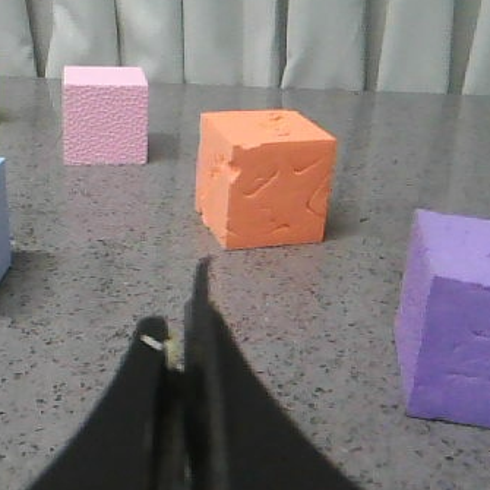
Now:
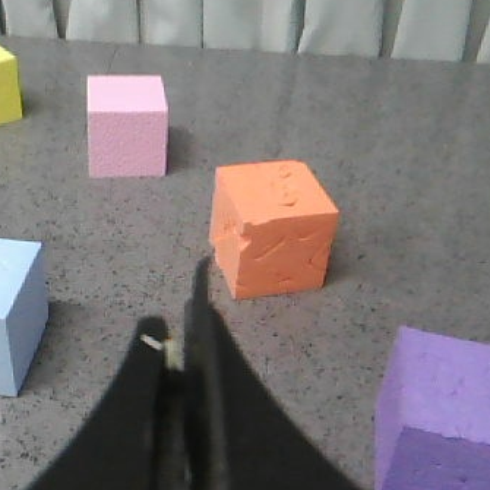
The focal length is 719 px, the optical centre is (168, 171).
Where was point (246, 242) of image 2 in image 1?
[235, 172]
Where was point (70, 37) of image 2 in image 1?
[49, 75]
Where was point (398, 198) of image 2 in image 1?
[397, 179]
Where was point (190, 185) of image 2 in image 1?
[174, 170]
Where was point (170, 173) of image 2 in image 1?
[152, 162]
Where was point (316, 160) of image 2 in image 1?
hidden
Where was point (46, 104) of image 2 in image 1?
[20, 117]
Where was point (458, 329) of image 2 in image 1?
hidden
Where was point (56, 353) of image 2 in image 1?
[18, 291]
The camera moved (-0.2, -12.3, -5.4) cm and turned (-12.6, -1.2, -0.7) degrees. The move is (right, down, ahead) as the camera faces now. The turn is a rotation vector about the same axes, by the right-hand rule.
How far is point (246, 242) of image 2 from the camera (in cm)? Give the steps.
In image 1: (235, 172)
Lens distortion: small
Corrected for the turn = (235, 172) rotated by (12.6, 1.2, 0.7) degrees = (253, 12)
Parallax in y = 12 − 242 = -230 px
Pixels from centre = 12 − 171 = -159 px
Depth = (focal length × move down − pixels from centre × move ahead) ÷ parallax = (719 × (-12.3) − (-159) × (-5.4)) ÷ (-230) = (-8843.7 − 858.6) ÷ (-230) = -9702.3 ÷ (-230) = 42.2 cm
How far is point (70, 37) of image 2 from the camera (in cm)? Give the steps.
In image 1: (49, 75)
Lens distortion: small
Corrected for the turn = (49, 75) rotated by (12.6, 1.2, 0.7) degrees = (60, -94)
Parallax in y = -94 − 37 = -131 px
Pixels from centre = -94 − 171 = -265 px
Depth = (focal length × move down − pixels from centre × move ahead) ÷ parallax = (719 × (-12.3) − (-265) × (-5.4)) ÷ (-131) = (-8843.7 − 1431) ÷ (-131) = -10274.7 ÷ (-131) = 78.4 cm
